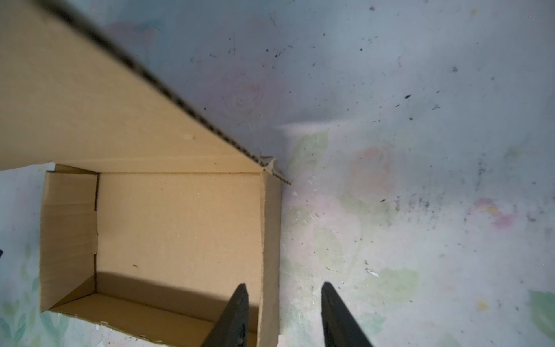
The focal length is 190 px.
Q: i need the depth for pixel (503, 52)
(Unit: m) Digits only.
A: 0.160
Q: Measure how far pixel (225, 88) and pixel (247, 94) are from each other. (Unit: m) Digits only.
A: 0.030
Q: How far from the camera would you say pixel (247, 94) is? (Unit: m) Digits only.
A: 0.223
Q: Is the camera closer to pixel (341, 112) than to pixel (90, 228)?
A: Yes.
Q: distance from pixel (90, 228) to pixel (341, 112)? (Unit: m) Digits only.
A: 0.356
